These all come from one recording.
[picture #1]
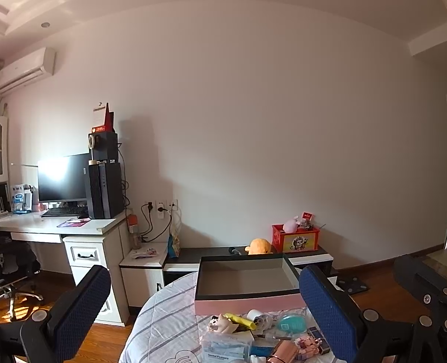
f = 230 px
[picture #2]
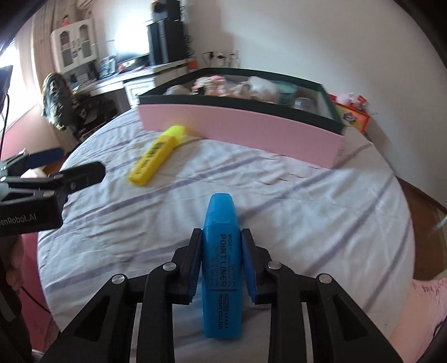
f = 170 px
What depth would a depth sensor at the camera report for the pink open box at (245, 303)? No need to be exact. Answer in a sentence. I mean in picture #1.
The z-distance from the camera to the pink open box at (245, 303) is 0.5 m.
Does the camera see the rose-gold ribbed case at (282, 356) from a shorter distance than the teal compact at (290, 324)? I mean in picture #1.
Yes.
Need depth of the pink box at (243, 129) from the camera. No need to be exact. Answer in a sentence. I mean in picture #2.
From where the picture was taken, the pink box at (243, 129) is about 0.2 m away.
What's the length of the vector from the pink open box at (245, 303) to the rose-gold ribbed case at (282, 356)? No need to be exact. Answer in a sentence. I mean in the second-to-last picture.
A string stretched from the pink open box at (245, 303) to the rose-gold ribbed case at (282, 356) would measure 0.2 m.
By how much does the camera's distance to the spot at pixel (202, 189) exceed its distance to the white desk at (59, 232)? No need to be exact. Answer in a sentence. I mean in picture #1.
Behind the white desk at (59, 232), at a greater camera distance, sits the spot at pixel (202, 189), by 0.6 m.
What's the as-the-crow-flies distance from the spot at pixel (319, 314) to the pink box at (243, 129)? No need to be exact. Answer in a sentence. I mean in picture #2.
The spot at pixel (319, 314) and the pink box at (243, 129) sit about 0.2 m from each other.
